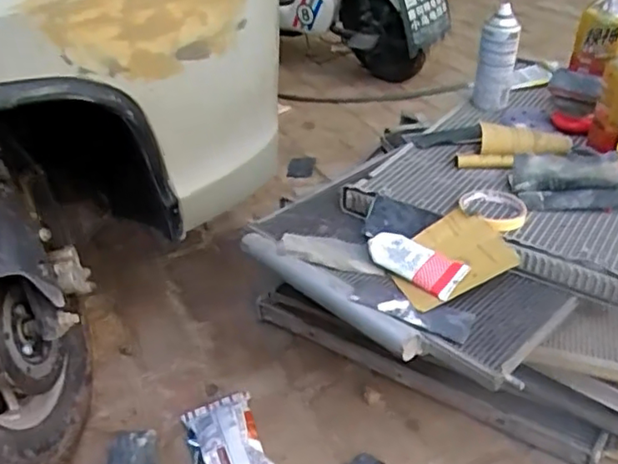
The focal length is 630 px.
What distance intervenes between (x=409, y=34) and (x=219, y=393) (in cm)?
115.7

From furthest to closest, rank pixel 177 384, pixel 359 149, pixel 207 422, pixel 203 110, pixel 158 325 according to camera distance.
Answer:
pixel 359 149 → pixel 158 325 → pixel 177 384 → pixel 207 422 → pixel 203 110

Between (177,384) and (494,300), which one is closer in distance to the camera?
(494,300)

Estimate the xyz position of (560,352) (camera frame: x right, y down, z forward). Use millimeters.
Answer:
(291, 140, 730)

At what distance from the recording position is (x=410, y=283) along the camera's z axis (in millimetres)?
738

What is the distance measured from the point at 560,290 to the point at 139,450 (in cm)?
62.0

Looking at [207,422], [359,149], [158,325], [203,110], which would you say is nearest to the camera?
[203,110]

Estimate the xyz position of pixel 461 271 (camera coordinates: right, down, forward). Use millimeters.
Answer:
(175, 45, 721)

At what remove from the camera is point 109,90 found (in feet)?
2.42

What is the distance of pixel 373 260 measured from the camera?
779mm

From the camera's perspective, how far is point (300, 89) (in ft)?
6.81

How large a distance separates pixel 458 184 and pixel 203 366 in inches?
21.19

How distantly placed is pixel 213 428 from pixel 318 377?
0.667 ft

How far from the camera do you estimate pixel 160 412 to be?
101.3 cm

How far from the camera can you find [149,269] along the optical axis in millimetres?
1353

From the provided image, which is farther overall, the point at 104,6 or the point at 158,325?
the point at 158,325

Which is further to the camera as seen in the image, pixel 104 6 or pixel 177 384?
pixel 177 384

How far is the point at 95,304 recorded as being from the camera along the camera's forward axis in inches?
49.85

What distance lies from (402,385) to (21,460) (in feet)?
1.78

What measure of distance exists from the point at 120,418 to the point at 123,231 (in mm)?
587

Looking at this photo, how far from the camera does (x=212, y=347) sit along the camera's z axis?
1147 millimetres

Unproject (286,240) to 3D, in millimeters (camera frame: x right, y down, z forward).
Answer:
(-29, 11, 820)

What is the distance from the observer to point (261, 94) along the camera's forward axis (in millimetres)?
915
